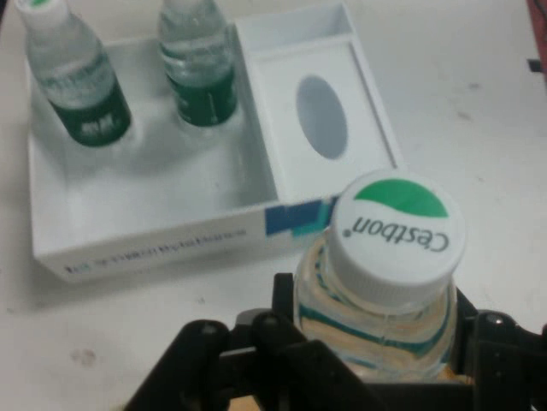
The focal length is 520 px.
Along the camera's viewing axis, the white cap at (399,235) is 13 centimeters out.
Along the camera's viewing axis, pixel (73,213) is 50 centimeters out.
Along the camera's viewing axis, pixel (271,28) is 50 centimeters out.
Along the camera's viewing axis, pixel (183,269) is 47 centimeters out.
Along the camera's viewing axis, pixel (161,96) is 55 centimeters out.
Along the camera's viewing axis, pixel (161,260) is 46 centimeters out.
